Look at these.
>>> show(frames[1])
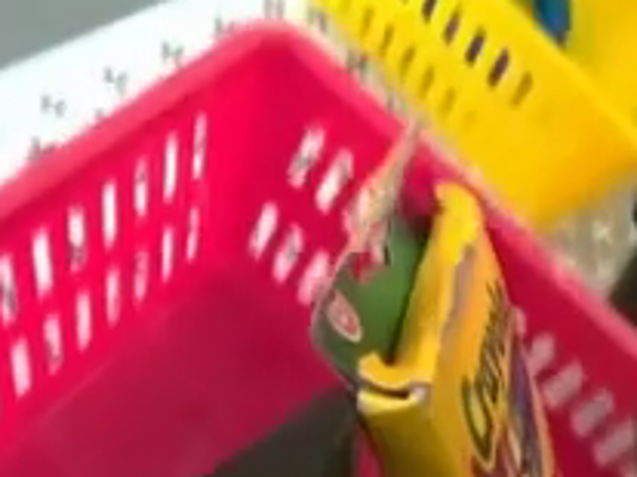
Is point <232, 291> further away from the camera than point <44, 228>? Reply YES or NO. YES.
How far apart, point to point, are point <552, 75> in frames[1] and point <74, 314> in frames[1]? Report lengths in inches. Roughly 4 inches in a straight line.
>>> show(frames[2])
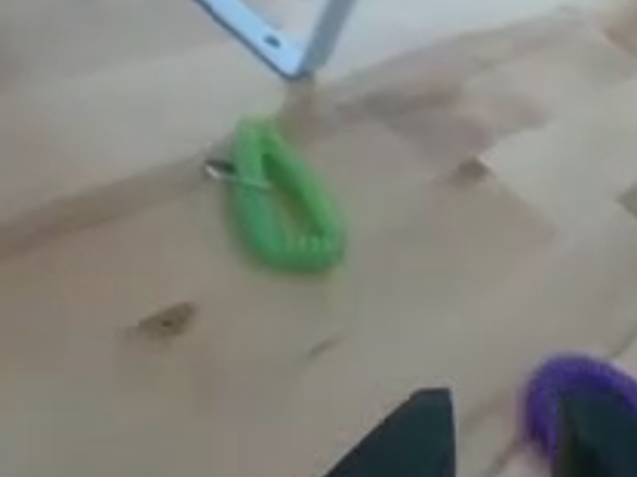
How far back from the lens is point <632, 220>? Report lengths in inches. Around 15 inches.
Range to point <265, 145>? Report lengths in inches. Approximately 12 inches.
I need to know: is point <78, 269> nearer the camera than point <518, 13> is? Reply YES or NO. YES.
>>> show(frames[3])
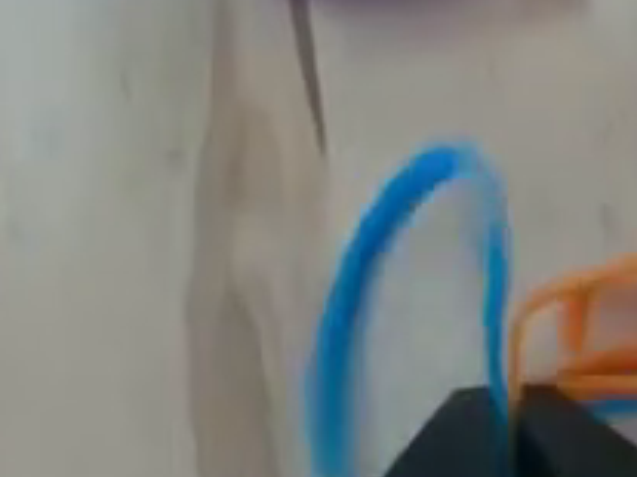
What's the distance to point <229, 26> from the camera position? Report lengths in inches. Estimated at 6 inches.
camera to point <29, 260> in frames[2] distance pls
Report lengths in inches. The camera is 10 inches from point <29, 260> in frames[2].
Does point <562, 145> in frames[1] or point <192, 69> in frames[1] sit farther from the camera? Looks like point <562, 145> in frames[1].
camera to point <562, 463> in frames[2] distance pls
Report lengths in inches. 4 inches from the camera.
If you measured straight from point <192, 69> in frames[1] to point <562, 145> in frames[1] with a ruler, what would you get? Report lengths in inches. Roughly 3 inches.
